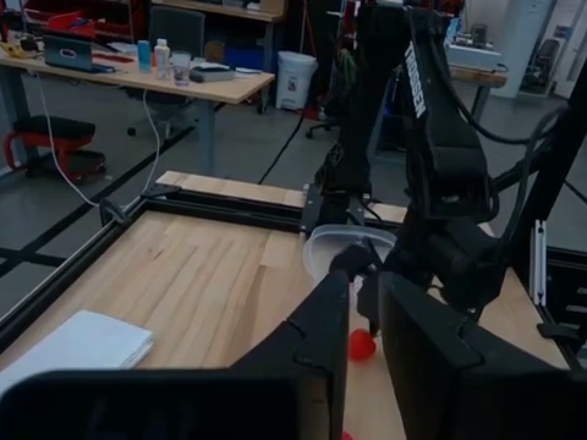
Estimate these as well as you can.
<question>Which is at a greater distance from the camera, pixel (137, 77) or pixel (220, 356)?</question>
<answer>pixel (137, 77)</answer>
<question>Looking at this photo, what's the depth of pixel (555, 54)?</question>
<answer>about 4.97 metres</answer>
<question>Compare pixel (575, 135) with pixel (72, 347): which one is closer to the camera?</question>
<answer>pixel (72, 347)</answer>
<question>Give me the depth of pixel (319, 136).</question>
<answer>about 3.98 metres</answer>
<question>If I'm looking through this camera, how far away is pixel (142, 177)?</question>
<answer>about 2.80 metres</answer>
